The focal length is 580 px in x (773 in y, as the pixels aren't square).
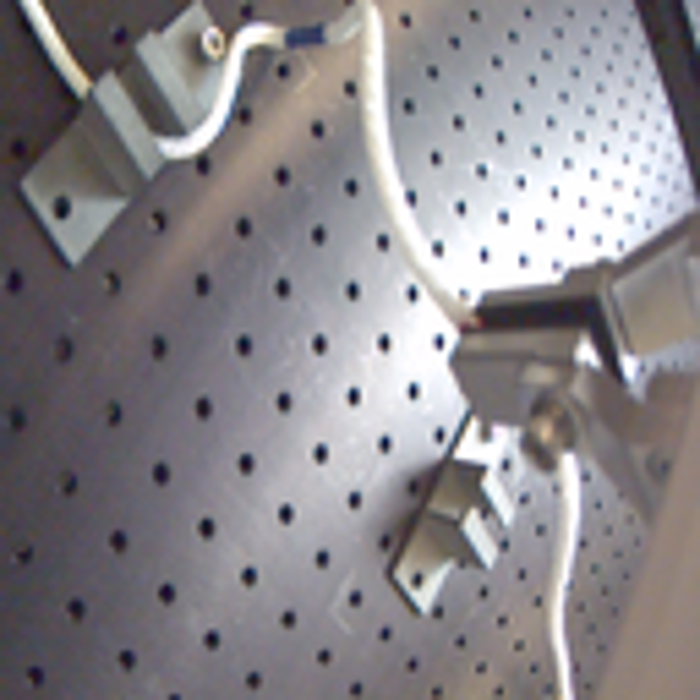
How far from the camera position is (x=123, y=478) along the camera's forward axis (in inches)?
7.60

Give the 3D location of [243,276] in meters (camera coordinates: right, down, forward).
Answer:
(-0.043, -0.023, 0.221)

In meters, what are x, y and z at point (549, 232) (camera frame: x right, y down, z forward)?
(0.119, -0.056, 0.337)

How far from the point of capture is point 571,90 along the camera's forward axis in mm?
354

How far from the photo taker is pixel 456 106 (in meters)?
0.288

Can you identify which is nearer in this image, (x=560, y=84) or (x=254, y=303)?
(x=254, y=303)

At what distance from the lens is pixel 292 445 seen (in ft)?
0.770

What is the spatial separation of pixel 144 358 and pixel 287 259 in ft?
0.216

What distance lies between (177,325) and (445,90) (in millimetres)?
166

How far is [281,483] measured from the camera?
232 millimetres

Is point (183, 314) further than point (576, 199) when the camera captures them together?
No

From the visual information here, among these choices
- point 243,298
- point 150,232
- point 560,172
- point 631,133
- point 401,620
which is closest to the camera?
point 150,232

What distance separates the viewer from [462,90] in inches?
11.46

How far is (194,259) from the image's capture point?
208 mm

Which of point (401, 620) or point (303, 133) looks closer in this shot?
point (303, 133)

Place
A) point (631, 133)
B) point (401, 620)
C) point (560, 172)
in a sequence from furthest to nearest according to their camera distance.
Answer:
point (631, 133) > point (560, 172) > point (401, 620)

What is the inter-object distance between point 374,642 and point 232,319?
0.134 metres

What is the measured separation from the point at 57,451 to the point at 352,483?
0.415ft

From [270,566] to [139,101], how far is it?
5.72 inches

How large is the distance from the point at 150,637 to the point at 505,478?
0.659ft

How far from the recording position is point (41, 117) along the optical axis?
172mm

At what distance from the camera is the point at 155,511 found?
201mm

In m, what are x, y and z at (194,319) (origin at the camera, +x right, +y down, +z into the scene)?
(-0.060, -0.010, 0.209)
